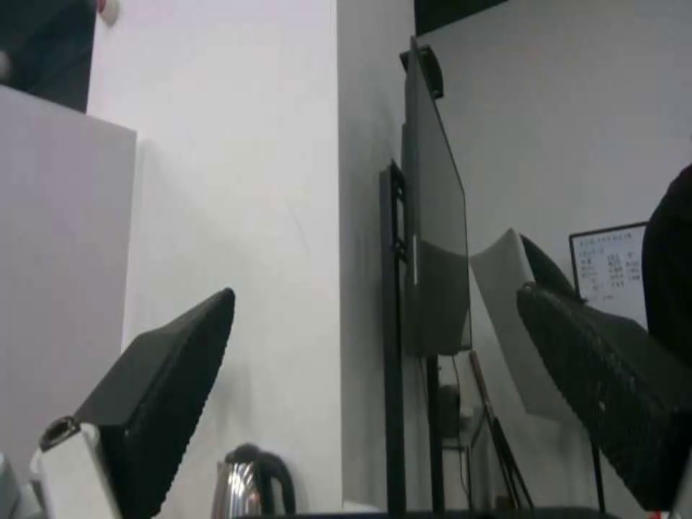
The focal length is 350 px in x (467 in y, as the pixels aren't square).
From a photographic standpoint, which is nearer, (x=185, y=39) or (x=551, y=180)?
(x=185, y=39)

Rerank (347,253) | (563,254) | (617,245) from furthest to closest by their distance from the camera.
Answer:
(563,254)
(617,245)
(347,253)

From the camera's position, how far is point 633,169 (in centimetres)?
274.7

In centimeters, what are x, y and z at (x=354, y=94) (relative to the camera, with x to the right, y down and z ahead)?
(1.9, -37.7, 105.5)

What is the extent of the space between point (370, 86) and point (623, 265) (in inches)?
83.91

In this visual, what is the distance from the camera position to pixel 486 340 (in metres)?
3.062

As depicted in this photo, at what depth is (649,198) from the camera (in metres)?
2.680

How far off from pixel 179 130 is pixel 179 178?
0.432 ft

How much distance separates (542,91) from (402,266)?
285.7 centimetres

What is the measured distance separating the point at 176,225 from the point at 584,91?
10.842 ft

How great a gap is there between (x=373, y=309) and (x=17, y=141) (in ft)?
3.772

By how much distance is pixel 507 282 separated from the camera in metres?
1.652

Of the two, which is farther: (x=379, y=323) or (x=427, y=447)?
(x=427, y=447)

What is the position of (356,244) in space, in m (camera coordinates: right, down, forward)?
(0.024, -0.035, 0.990)

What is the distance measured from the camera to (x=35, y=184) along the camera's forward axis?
1.085m

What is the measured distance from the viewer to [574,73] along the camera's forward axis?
9.879 ft

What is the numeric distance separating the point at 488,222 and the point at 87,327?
2983 mm

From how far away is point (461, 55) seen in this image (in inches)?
137.11

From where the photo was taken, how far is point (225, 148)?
3.623ft

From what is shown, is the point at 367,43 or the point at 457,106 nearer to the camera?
the point at 367,43

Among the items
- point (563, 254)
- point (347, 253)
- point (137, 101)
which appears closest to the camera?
point (347, 253)

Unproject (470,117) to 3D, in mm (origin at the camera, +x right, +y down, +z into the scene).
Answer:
(1181, -1032, 3369)

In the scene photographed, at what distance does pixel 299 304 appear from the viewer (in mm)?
933
